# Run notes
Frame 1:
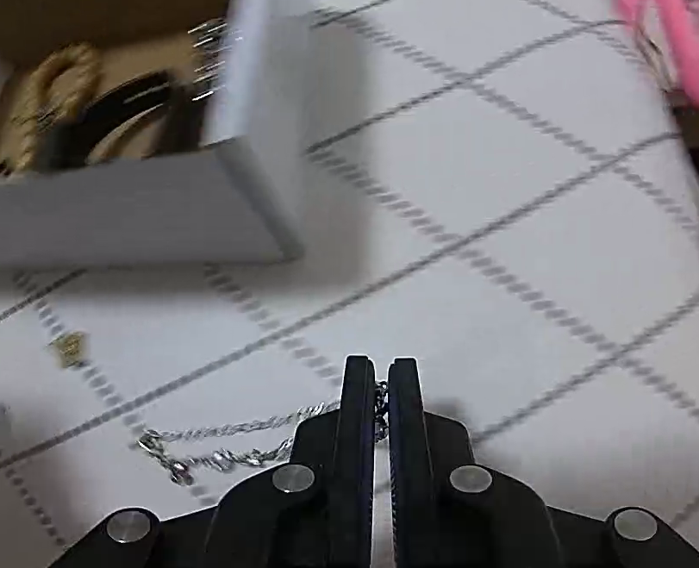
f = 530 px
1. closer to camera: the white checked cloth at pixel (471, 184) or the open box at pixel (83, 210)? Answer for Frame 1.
the open box
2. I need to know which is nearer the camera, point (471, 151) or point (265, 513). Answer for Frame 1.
point (265, 513)
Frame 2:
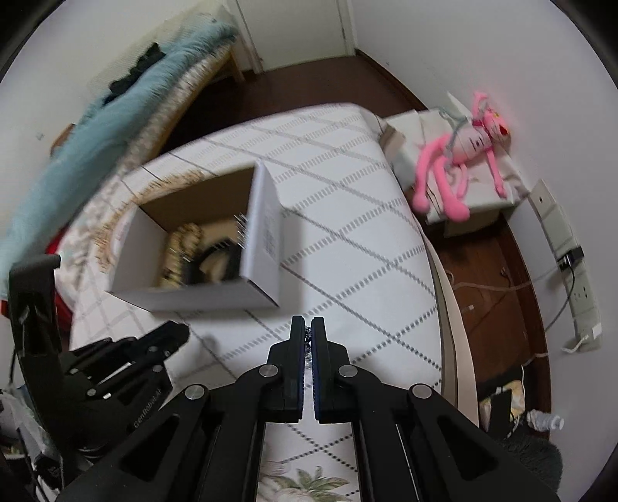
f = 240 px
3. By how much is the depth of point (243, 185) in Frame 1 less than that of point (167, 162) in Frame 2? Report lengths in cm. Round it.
26 centimeters
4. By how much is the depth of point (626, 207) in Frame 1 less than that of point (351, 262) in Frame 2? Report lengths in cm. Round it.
6 centimeters
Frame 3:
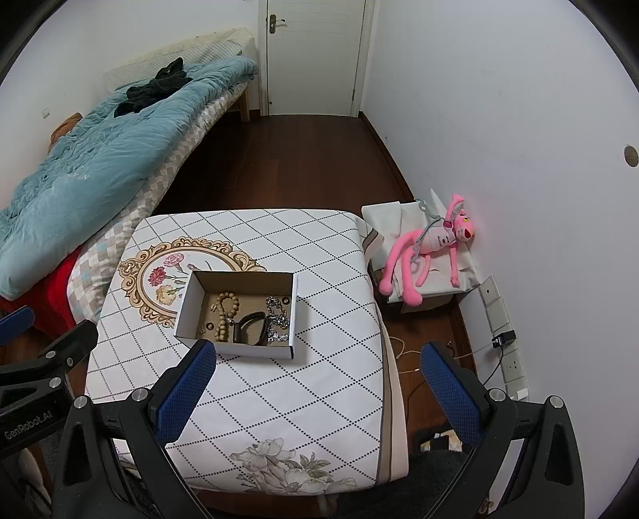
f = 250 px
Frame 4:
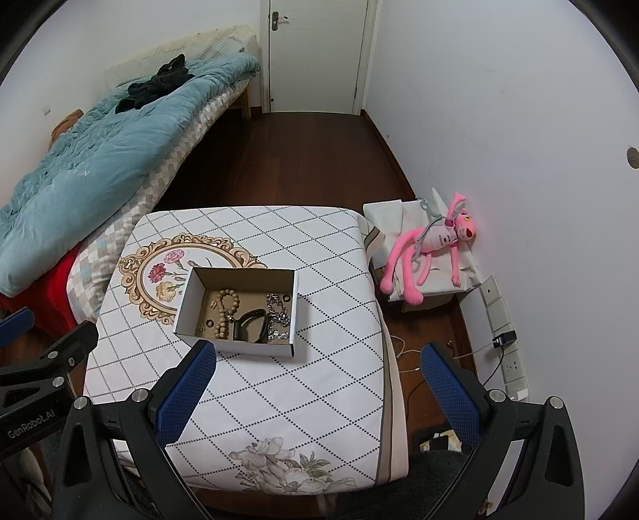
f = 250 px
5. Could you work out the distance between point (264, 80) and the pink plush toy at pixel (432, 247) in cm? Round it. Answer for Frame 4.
202 centimeters
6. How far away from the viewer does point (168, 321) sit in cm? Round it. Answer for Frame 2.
17 centimeters
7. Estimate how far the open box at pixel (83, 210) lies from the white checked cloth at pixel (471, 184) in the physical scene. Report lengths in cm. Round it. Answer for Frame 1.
12 centimeters
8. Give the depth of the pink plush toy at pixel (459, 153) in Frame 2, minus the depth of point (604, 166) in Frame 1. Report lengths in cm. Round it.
35 centimeters
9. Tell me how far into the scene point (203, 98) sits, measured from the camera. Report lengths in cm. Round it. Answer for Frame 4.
90 centimeters
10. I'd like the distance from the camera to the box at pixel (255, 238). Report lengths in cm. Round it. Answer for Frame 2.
17 centimeters
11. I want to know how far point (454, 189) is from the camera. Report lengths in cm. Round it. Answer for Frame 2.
51 centimeters
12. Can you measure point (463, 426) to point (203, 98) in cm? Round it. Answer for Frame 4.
139 centimeters
